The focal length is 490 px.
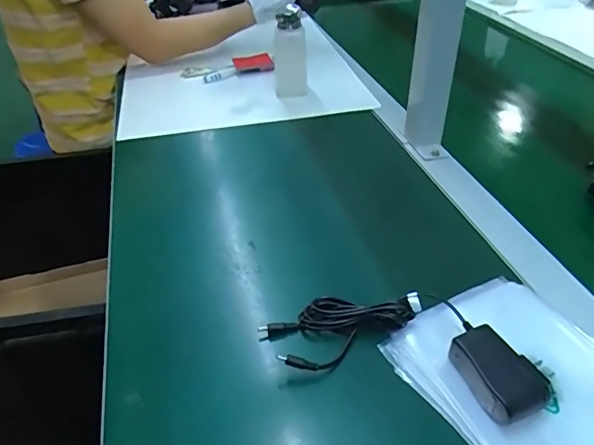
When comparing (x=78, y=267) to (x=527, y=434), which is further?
(x=78, y=267)

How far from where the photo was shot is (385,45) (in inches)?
67.87

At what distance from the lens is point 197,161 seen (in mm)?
749

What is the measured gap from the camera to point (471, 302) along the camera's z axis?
0.464 m

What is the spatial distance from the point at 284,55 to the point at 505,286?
0.523m

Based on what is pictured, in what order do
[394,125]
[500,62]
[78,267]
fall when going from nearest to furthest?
[394,125], [78,267], [500,62]

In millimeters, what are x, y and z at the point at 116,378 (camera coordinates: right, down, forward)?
(-189, 164, 519)

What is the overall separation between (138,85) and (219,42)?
0.214m

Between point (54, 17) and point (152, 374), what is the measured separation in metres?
0.679

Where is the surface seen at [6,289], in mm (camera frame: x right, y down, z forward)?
(-589, 137, 1006)

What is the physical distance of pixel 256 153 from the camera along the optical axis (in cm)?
77.1

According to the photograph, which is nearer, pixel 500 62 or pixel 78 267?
pixel 78 267

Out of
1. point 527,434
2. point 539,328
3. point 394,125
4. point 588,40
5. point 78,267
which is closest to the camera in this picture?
point 527,434

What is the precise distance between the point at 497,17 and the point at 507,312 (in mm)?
993

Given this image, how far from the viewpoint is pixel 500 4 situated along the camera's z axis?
1.245 meters

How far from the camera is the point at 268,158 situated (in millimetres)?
787

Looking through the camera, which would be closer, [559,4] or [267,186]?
[267,186]

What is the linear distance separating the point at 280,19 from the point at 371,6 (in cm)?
96.0

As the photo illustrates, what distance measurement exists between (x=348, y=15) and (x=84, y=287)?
115.2 centimetres

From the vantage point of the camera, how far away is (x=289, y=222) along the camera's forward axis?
875mm

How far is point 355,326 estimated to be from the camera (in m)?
0.440

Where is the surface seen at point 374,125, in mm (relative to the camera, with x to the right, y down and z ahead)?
(128, -161, 819)

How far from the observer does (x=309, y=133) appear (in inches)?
31.04
